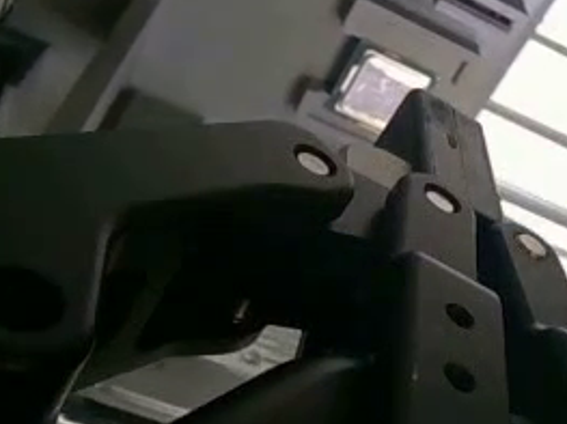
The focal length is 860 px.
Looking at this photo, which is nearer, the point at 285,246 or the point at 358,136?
the point at 285,246

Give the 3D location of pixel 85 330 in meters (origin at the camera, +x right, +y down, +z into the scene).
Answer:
(-0.016, 0.010, 0.074)

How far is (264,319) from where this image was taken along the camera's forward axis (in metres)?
0.11

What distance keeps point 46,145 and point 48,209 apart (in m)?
0.01

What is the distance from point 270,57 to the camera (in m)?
0.36

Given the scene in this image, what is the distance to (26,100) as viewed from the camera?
1.280 ft

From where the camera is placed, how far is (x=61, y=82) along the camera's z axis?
38.2 cm

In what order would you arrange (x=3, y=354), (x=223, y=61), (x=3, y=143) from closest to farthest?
1. (x=3, y=354)
2. (x=3, y=143)
3. (x=223, y=61)

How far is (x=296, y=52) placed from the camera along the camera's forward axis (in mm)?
361

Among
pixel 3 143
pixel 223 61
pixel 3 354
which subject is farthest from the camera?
pixel 223 61

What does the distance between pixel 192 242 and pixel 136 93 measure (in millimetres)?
287

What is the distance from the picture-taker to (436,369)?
0.08 m

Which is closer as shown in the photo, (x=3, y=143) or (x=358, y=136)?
(x=3, y=143)

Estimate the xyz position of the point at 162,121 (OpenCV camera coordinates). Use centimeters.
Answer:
(-5.0, -3.9, 37.1)

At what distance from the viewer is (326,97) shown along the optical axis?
1.186ft

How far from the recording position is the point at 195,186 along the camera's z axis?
9.6 cm

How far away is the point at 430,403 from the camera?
76 mm

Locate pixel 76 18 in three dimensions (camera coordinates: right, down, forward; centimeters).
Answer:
(-8.4, -8.1, 36.3)

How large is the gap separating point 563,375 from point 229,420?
3.7 centimetres

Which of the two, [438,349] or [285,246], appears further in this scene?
[285,246]

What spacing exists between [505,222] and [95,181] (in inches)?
2.36

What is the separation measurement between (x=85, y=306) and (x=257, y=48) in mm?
296
